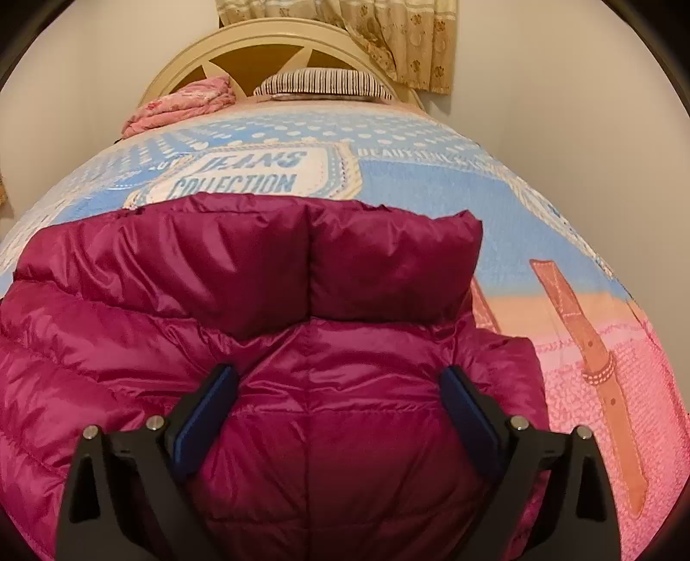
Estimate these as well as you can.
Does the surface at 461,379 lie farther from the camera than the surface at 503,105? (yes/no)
no
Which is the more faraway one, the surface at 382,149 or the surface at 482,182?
the surface at 382,149
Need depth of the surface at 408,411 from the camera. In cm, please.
approximately 9.6 cm
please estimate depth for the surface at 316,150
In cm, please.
approximately 37.0 cm
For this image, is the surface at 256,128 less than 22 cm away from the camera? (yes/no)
no
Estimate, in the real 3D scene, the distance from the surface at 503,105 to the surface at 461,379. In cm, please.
approximately 193.0 cm
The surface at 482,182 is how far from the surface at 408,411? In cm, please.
approximately 37.4 cm
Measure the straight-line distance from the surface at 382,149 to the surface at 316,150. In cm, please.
approximately 11.4 cm
